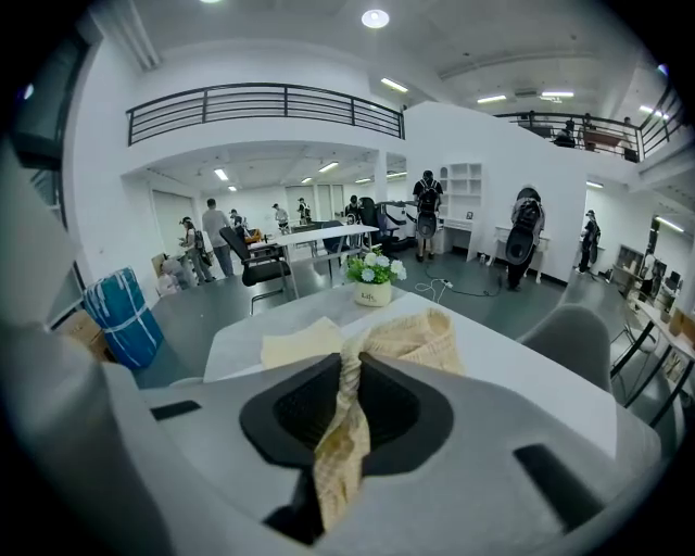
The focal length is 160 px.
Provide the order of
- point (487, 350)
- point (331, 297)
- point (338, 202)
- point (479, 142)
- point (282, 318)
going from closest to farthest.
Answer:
point (487, 350) → point (282, 318) → point (331, 297) → point (479, 142) → point (338, 202)

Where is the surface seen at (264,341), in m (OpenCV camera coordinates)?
(-0.208, 0.169, 0.360)

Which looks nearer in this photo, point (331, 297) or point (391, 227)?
point (331, 297)

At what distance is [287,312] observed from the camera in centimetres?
52.7

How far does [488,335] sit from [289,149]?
4.31 m

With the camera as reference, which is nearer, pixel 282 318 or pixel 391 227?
pixel 282 318

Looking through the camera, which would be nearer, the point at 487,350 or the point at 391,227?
the point at 487,350

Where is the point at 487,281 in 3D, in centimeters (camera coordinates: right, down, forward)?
(210.2, 14.0, 206.6)

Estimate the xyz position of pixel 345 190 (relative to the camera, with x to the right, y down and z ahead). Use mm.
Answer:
(-112, -2866, 5368)

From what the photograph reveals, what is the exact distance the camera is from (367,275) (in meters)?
0.46

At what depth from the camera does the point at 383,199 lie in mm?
3868

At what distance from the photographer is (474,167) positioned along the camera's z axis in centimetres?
241.9

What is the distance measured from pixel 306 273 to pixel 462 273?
263.9cm

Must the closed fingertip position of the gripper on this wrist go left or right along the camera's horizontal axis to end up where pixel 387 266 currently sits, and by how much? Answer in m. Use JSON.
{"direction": "right", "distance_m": 0.114}

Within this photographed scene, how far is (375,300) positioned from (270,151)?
410.8cm

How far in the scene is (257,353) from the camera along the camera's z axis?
36.3 centimetres

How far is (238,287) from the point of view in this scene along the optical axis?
2541 mm

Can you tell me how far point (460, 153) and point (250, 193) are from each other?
614.4 centimetres

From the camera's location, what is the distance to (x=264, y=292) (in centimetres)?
227.9

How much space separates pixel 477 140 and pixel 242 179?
6.28 meters

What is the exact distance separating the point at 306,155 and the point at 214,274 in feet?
12.62

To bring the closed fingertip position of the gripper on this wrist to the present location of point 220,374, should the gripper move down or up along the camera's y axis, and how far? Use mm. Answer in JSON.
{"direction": "down", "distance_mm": 189}

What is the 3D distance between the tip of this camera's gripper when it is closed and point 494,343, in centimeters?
45.6

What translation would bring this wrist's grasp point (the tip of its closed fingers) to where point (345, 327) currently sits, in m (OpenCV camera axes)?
(-0.002, 0.100, 0.338)

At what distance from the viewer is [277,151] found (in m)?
3.01

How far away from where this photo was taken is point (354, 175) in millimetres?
4983

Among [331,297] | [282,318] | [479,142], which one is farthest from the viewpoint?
[479,142]
